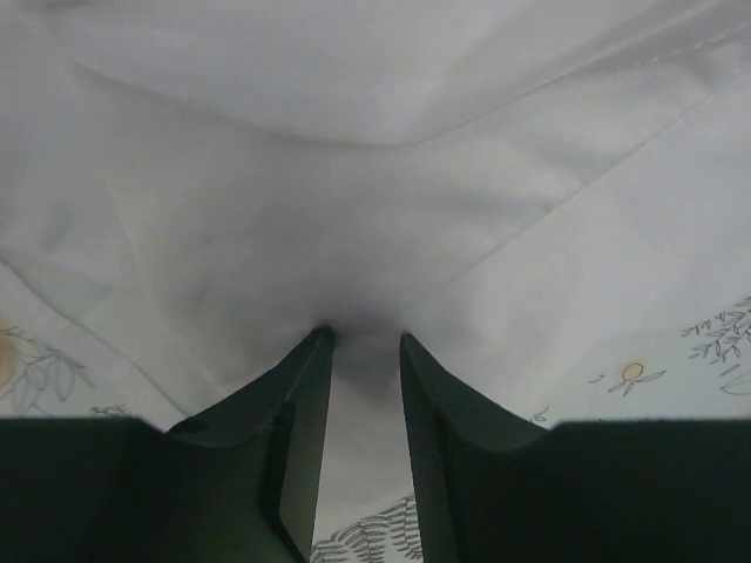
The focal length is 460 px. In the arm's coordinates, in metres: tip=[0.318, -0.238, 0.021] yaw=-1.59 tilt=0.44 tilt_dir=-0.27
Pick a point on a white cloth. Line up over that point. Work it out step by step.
White cloth: pixel (507, 181)
Spot straight below the gripper: (360, 330)
Error right in the picture ≈ 0.044 m
Error up in the picture ≈ 0.050 m
Picture right, in the arm's axes = (cos(yaw), sin(yaw)) = (cos(-1.59), sin(-1.59)) = (-0.019, -1.000)
Picture up, in the arm's axes = (-sin(yaw), cos(yaw)) = (1.000, -0.019)
Move = error right × picture right + error up × picture up = 0.044 × (-0.019, -1.000) + 0.050 × (1.000, -0.019) = (0.049, -0.045) m
Target = tip + move = (0.318, -0.238) + (0.049, -0.045) = (0.367, -0.283) m
Length of the move = √(0.049² + (-0.045)²) = 0.067 m
Lined up already (within 0.02 m)? 0.067 ≥ 0.02, so no
